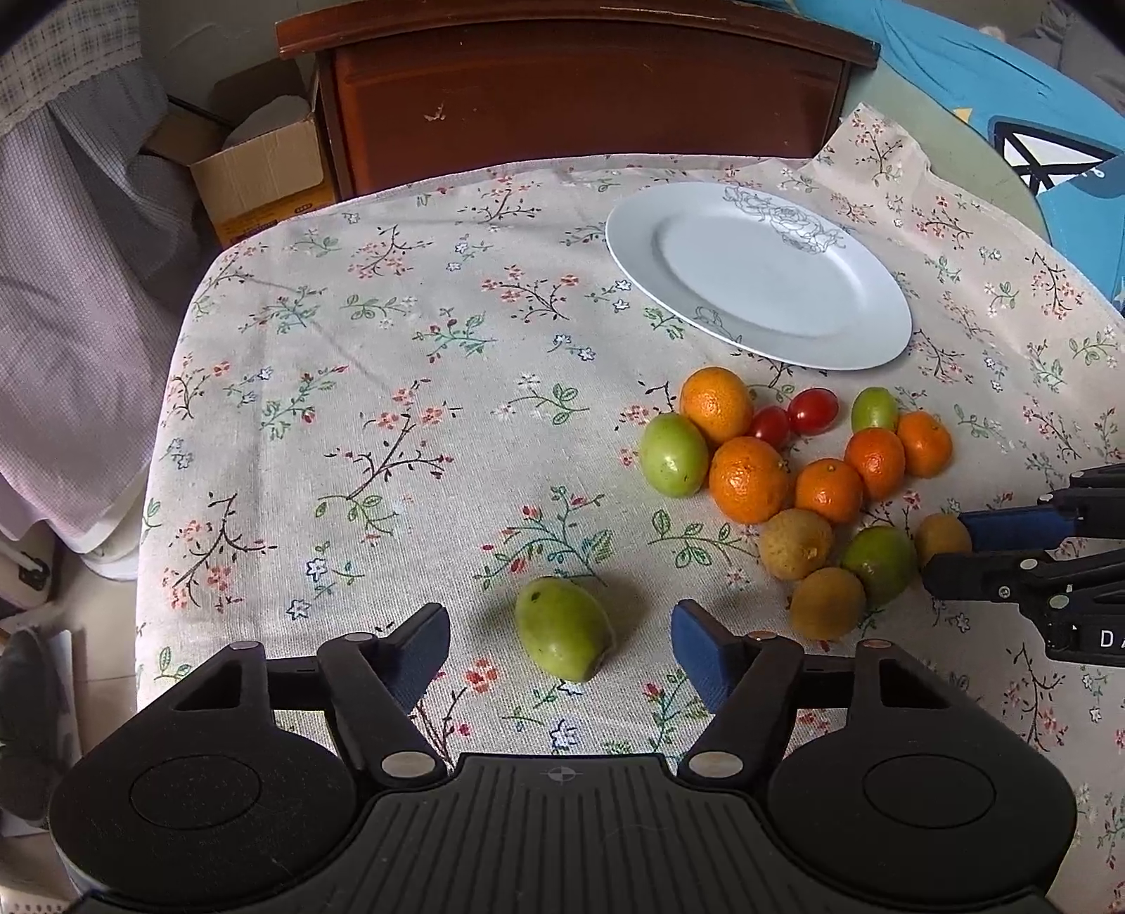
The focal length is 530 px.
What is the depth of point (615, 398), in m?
0.236
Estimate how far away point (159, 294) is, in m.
0.357
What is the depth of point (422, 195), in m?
0.331
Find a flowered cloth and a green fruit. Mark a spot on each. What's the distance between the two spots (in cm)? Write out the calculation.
Flowered cloth: pixel (415, 388), depth ≈ 23.8 cm
Green fruit: pixel (564, 630), depth ≈ 15.4 cm
Gap in the image plane ≈ 11.4 cm
Depth gap = 23.8 - 15.4 = 8.4 cm
Distance = √(gap in the image plane² + depth gap²) = √(11.4² + 8.4²) = 14.2 cm
